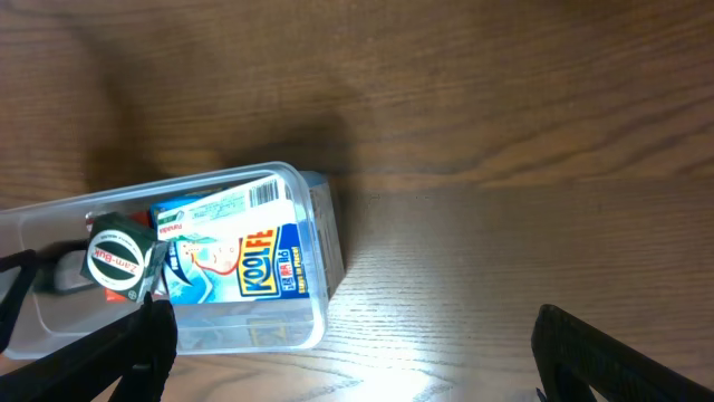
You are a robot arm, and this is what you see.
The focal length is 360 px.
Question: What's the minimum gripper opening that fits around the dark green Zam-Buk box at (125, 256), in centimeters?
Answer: 6.6

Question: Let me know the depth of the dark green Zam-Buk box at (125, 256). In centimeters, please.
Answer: 32.0

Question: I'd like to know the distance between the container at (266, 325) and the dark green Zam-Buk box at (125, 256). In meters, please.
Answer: 0.141

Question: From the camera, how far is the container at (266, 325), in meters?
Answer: 0.311

